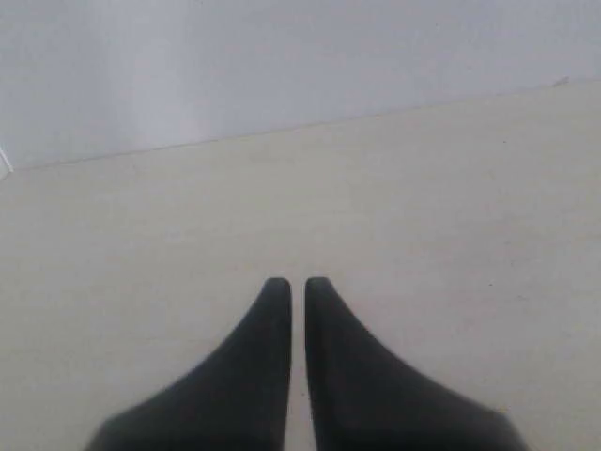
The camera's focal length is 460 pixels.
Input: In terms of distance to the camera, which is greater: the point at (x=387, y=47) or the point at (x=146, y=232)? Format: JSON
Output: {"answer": "point at (x=387, y=47)"}
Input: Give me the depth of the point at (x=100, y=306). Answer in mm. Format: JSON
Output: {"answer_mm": 413}
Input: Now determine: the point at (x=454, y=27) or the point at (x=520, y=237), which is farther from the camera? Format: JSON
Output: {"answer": "point at (x=454, y=27)"}
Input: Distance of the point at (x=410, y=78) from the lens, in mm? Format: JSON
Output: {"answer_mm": 632}
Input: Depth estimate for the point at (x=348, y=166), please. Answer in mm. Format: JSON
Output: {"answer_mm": 553}
